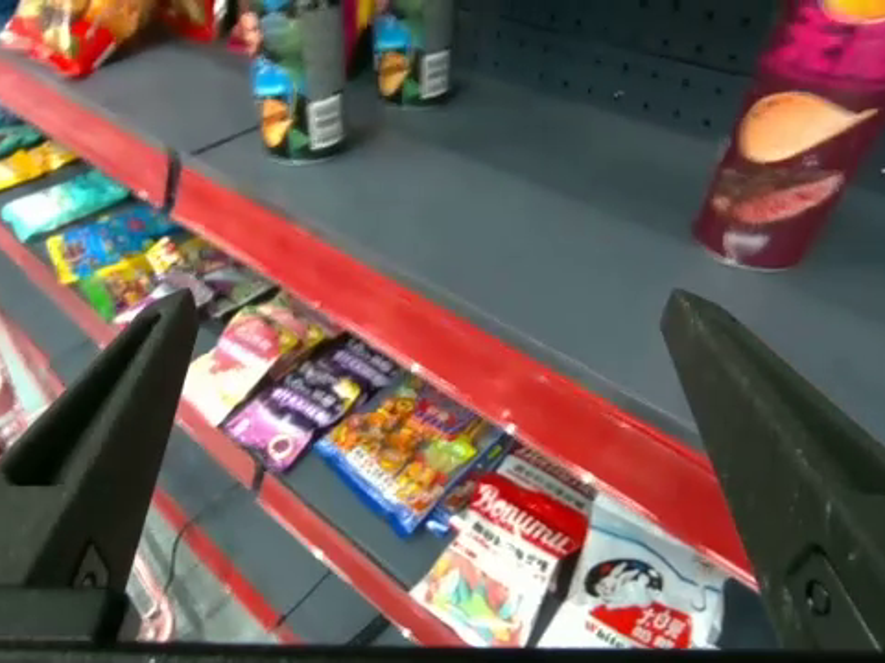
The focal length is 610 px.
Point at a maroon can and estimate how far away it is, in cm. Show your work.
Position in the image: (843, 58)
Endpoints: (756, 82), (867, 148)
Size in pixels = √((867 − 756)² + (148 − 82)²) = 129 px
Actual size ≈ 6.1 cm
Distance = focal length × actual size ÷ size in pixels = 610 × 6.1 ÷ 129 = 28.8 cm
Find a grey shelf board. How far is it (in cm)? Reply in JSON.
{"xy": [515, 196], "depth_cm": 41.9}
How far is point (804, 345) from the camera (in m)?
0.313
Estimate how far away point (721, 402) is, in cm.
10.6
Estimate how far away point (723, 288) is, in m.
0.348
